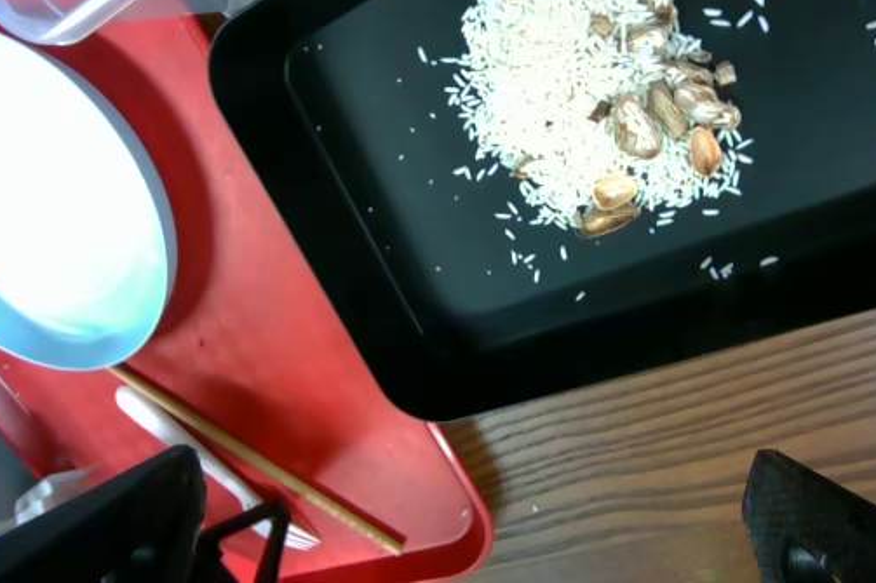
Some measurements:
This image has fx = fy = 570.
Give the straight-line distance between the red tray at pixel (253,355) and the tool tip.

25.4 cm

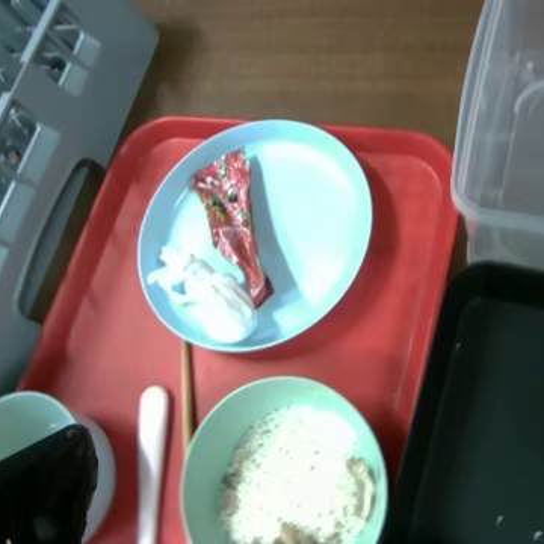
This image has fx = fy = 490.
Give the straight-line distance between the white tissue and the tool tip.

27.1 cm

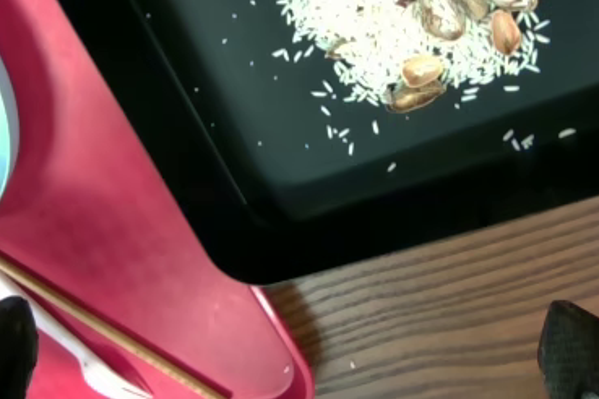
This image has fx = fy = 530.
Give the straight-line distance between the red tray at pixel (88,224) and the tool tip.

25.5 cm

